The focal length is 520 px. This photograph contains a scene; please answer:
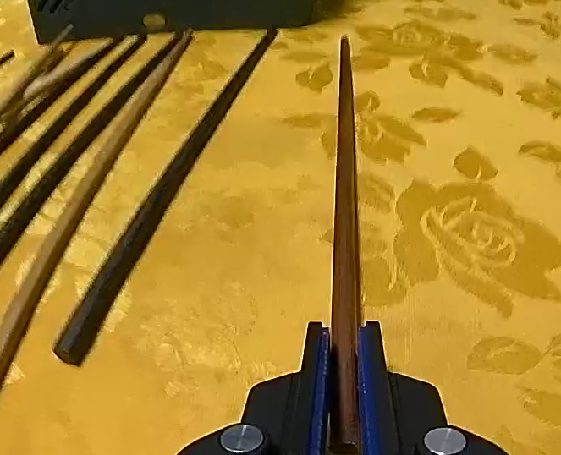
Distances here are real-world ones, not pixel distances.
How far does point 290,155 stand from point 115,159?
0.077m

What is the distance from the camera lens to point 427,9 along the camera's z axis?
341 mm

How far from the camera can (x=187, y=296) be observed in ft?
0.520

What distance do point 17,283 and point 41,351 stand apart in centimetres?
3.5

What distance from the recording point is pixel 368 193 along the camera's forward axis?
189 millimetres

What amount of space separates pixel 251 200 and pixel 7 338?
99mm

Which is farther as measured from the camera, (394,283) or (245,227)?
(245,227)

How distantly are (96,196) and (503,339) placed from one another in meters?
0.157

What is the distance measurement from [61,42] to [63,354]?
271 mm

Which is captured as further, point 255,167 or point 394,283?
point 255,167

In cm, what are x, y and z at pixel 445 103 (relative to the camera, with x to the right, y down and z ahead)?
(7.8, -6.0, 23.6)

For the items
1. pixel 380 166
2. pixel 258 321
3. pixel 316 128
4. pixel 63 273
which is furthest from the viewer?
pixel 316 128

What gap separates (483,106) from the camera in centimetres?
23.3

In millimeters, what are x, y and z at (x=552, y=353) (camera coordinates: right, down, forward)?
(76, 36, 130)

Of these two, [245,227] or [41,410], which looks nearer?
[41,410]

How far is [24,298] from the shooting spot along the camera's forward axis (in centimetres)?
15.7

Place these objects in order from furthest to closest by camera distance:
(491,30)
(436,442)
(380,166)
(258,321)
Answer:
1. (491,30)
2. (380,166)
3. (258,321)
4. (436,442)

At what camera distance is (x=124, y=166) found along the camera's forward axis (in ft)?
0.707

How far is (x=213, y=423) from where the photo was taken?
0.126 m

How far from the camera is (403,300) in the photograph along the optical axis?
15.1 centimetres

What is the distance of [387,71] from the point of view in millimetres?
265

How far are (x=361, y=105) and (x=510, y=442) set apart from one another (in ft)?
0.553

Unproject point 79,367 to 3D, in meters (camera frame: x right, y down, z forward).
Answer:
(-0.059, 0.040, 0.141)
